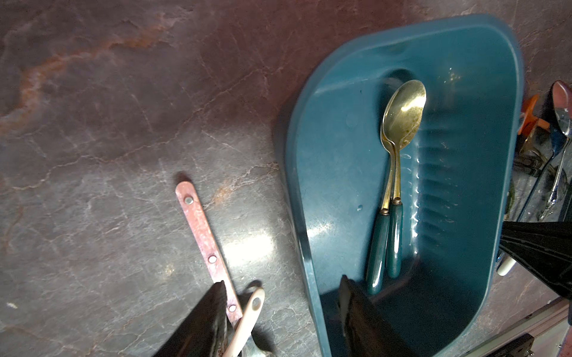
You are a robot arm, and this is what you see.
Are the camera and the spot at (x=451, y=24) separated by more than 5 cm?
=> yes
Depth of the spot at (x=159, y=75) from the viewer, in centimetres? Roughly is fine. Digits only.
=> 12
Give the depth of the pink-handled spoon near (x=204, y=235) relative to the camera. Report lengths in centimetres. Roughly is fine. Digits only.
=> 14
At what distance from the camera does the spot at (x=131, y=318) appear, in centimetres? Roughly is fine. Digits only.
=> 15
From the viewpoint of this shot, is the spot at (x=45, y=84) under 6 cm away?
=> no
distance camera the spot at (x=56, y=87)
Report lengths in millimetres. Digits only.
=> 108
